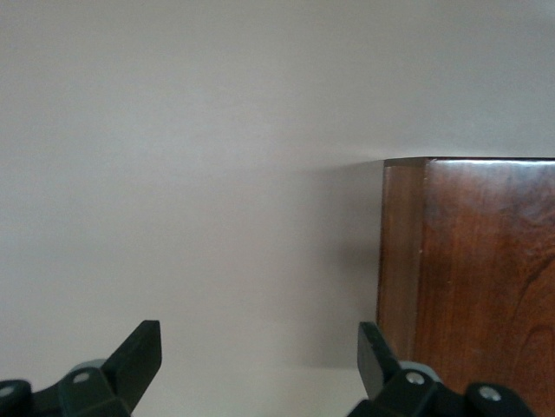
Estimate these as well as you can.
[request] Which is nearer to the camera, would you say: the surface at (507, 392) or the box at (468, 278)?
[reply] surface at (507, 392)
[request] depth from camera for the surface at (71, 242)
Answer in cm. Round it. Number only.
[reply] 67
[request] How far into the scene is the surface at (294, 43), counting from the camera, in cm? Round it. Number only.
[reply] 59
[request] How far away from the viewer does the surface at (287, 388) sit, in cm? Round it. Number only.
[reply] 68
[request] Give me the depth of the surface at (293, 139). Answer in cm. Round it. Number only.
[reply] 61
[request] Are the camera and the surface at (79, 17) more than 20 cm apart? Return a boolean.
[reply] True
